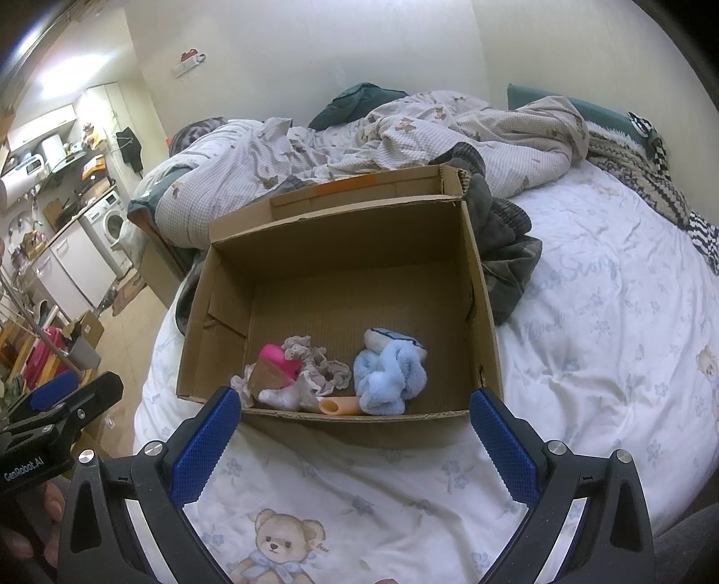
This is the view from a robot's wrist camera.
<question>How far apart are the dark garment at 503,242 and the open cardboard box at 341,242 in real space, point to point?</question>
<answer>roughly 19.7 cm</answer>
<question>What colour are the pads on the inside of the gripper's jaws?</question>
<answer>The pads are blue.</answer>
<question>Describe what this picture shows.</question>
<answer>An open cardboard box with a few small soft and colourful items inside sits on a bed with rumpled bedding, with gripper jaws in front and a kitchen area in the background on the left.</answer>
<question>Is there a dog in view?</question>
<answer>No, there is no dog in view.</answer>
